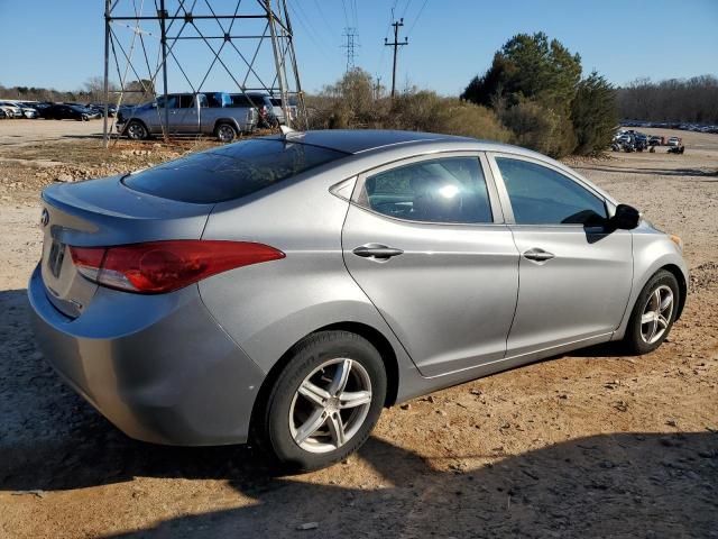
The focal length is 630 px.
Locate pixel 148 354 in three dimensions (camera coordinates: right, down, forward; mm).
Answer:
(-828, 333, 2490)

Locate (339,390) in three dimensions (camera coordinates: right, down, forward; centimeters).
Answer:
(-9, 57, 298)

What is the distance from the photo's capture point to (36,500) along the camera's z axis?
2.76 m

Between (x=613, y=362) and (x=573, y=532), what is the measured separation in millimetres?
2245

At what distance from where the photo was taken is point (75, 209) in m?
2.87

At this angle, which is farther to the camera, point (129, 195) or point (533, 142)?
point (533, 142)

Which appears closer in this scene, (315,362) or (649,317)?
(315,362)

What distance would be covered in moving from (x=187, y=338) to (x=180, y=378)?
168 mm

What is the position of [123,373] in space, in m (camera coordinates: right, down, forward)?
(-0.93, 0.41, 2.51)

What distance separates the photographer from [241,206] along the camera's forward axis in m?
2.79

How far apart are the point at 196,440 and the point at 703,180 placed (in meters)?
22.3

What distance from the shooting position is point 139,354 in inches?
97.8

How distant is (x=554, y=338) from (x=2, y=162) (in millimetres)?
14495

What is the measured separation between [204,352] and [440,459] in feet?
4.56

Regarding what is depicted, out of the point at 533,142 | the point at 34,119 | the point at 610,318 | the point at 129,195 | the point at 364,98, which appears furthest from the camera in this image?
the point at 34,119

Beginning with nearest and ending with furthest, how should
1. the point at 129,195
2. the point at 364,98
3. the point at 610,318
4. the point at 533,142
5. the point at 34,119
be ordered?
the point at 129,195 < the point at 610,318 < the point at 364,98 < the point at 533,142 < the point at 34,119

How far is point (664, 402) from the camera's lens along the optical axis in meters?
3.99

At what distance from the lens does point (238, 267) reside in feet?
8.66

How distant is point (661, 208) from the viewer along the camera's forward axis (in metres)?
13.0

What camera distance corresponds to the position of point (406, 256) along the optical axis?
312cm

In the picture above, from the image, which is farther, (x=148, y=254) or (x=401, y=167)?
(x=401, y=167)

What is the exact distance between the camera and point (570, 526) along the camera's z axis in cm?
269

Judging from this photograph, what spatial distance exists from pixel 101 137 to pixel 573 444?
27.4 meters
